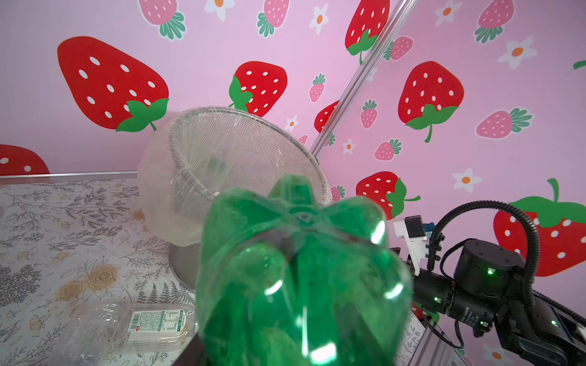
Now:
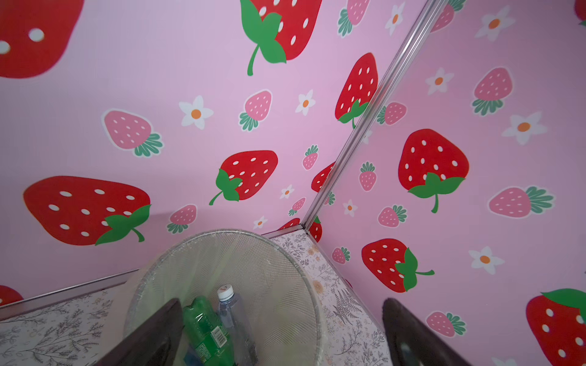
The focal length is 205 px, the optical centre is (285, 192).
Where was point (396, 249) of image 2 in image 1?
[388, 180]
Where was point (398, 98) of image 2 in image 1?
[406, 32]
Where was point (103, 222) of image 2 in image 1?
[125, 106]
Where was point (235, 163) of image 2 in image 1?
[248, 73]
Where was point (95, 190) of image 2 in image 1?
[121, 66]
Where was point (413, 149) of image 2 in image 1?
[414, 83]
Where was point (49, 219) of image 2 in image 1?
[78, 86]
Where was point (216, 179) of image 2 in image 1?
[230, 88]
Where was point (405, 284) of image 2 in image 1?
[393, 211]
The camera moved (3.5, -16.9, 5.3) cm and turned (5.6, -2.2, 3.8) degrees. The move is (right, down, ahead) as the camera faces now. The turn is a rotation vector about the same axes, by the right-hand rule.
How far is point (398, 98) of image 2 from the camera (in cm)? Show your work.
In image 1: (406, 32)
Lens distortion: small, but non-square pixels can throw off triangulation
Depth by eye: about 63.8 cm
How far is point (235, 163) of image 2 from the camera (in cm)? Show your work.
In image 1: (248, 73)
Lens distortion: small, but non-square pixels can throw off triangulation
Depth by eye: about 53.3 cm
